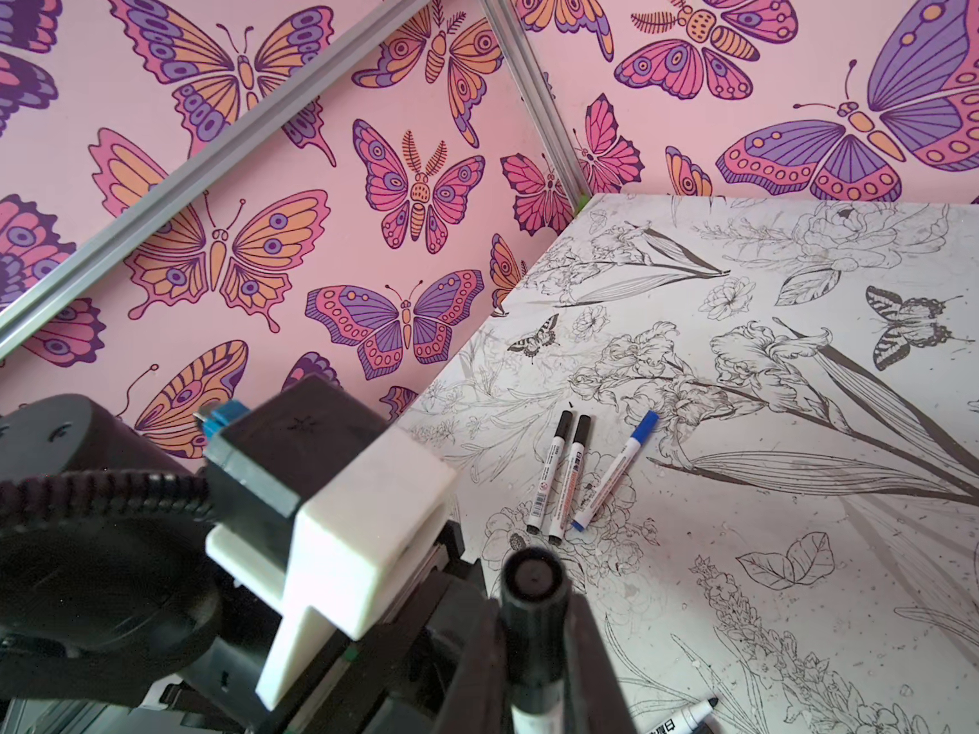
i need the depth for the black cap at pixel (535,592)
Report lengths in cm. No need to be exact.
It's 8 centimeters away.
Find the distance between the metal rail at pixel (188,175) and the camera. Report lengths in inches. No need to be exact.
Looks like 20 inches.
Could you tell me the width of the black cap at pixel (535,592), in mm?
roughly 12 millimeters
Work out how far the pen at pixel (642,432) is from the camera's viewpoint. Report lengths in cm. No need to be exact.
About 45 centimeters.
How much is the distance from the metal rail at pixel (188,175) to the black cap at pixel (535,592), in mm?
roughly 629 millimeters
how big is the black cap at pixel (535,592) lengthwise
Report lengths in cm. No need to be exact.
Around 3 centimeters long.
